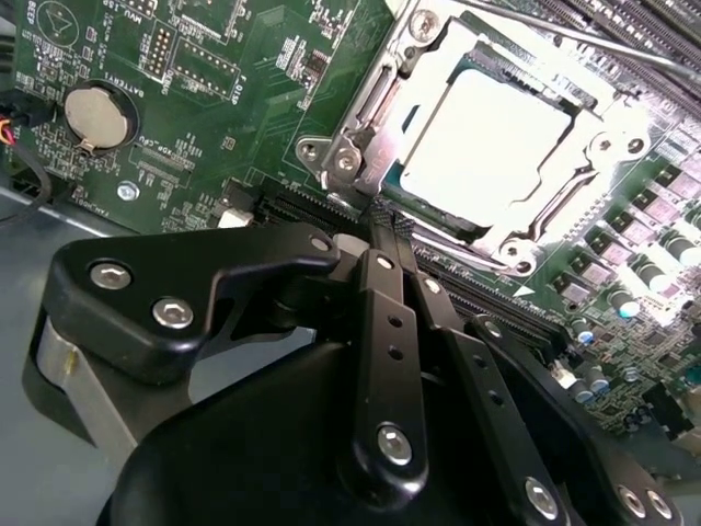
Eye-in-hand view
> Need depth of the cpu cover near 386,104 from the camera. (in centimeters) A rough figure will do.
The camera is 13 cm from the cpu cover near 386,104.
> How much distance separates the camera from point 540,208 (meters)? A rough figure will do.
Point 540,208 sits about 0.15 m away.
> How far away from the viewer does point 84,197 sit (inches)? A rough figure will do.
It's 6 in away.
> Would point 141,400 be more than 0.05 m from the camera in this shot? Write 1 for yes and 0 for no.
1
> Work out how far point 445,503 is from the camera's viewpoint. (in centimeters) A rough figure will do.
7 cm, roughly.
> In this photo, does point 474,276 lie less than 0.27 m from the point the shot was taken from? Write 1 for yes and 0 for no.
1
